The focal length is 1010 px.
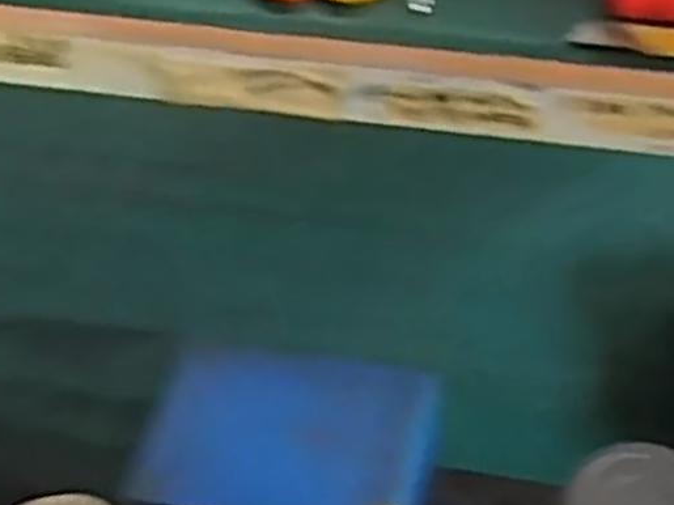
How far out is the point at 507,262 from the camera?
90.1cm

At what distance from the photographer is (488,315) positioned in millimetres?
902

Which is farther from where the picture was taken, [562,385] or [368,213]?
[368,213]

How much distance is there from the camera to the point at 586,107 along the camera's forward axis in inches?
19.75

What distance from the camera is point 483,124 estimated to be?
0.526 metres

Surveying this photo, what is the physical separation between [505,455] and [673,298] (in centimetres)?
20.3

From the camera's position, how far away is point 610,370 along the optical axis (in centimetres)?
86.5

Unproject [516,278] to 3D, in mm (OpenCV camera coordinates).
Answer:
(161, 23, 892)

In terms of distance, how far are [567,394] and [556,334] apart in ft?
0.177

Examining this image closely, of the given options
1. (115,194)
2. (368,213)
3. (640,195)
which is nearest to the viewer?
(640,195)

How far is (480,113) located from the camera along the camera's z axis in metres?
0.520

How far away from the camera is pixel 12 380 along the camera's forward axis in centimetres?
100.5

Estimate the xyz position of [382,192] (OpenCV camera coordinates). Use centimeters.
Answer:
(4.5, -5.7, 96.3)

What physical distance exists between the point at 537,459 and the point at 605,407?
2.99 inches

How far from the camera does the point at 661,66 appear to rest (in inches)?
18.80

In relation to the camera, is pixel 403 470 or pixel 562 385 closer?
pixel 403 470

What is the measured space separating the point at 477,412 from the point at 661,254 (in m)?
0.218

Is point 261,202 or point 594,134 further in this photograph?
point 261,202

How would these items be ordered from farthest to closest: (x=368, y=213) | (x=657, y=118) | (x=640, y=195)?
1. (x=368, y=213)
2. (x=640, y=195)
3. (x=657, y=118)

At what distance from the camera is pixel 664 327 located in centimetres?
85.1

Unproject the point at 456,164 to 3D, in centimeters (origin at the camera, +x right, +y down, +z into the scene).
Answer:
(11.0, -8.1, 91.8)

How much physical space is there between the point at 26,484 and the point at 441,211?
0.411 metres

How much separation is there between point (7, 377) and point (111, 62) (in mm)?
520
